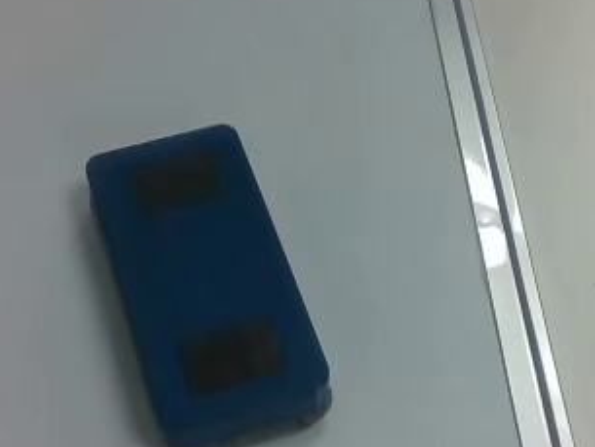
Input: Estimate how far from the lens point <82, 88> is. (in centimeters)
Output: 44.4 cm
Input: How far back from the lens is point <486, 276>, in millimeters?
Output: 390 mm
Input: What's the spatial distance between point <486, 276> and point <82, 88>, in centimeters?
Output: 16.8 cm
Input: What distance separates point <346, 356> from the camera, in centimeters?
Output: 37.1 cm
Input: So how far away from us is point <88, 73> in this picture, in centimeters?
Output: 44.9 cm
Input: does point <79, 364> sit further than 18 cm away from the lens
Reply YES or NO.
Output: YES
